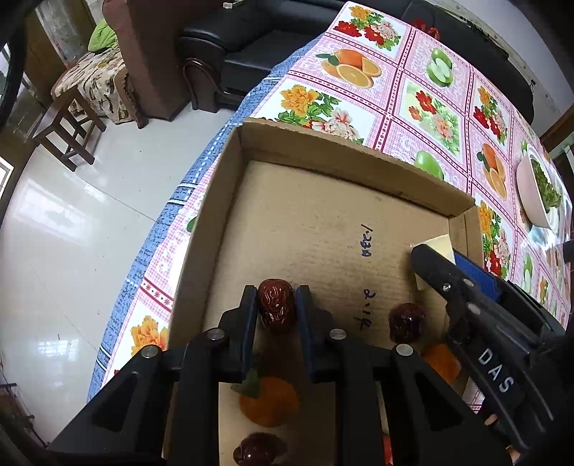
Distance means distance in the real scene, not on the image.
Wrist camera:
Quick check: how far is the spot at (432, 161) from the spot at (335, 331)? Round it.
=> ~20 cm
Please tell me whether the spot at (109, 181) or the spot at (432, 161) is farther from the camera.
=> the spot at (109, 181)
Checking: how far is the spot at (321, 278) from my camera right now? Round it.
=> ~14 cm
